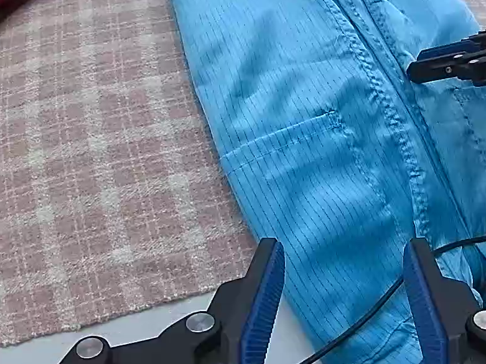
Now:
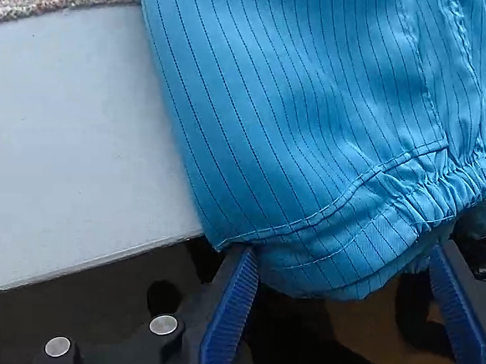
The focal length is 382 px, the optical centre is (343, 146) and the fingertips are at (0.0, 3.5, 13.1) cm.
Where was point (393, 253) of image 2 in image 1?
[414, 359]
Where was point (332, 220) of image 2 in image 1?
[381, 353]
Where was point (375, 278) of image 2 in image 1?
out of view
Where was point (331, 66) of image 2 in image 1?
[369, 278]
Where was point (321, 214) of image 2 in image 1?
[374, 352]
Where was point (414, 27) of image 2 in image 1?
[409, 237]
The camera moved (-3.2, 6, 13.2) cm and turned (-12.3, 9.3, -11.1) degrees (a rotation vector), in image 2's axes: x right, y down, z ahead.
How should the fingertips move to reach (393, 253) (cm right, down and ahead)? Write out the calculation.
Match in image 1: (414, 359)
Lens distortion: too large to triangulate
Depth: about 12.5 cm
Right of the camera = (x - centre x) * depth / focal length = (393 - 343) * 12.5 / 382 = 1.6 cm
Down from the camera = (y - centre y) * depth / focal length = (253 - 146) * 12.5 / 382 = 3.5 cm
Offset = (right, down, depth) - fingertips = (1.6, 3.5, 12.5) - (0.0, 3.5, 13.1) = (1.6, 0.0, -0.6) cm
If I closed now, would that point be between the fingertips? yes
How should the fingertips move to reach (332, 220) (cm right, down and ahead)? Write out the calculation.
Match in image 1: (381, 353)
Lens distortion: large, but it mostly cancels out here
Corrected for the turn = (381, 353) rotated by (12.3, -9.3, 11.1) degrees = (289, 255)
Disparity in x = 289 - 332 = -43 px
Pixels from centre = 289 - 343 = -54 px
Depth = (focal length * move right - pixels from centre * move ahead) / disparity = (382 * (-3.2) - (-54) * 13.2) / (-43) = (-1222.4 - (-712.8)) / (-43) = -509.6 / (-43) = 11.9 cm
Right of the camera = (x - centre x) * depth / focal length = (332 - 343) * 11.9 / 382 = -0.3 cm
Down from the camera = (y - centre y) * depth / focal length = (220 - 146) * 11.9 / 382 = 2.3 cm
Offset = (right, down, depth) - fingertips = (-0.3, 2.3, 11.9) - (0.0, 3.5, 13.1) = (-0.3, -1.2, -1.2) cm
If I closed now, would that point be between the fingertips? maybe
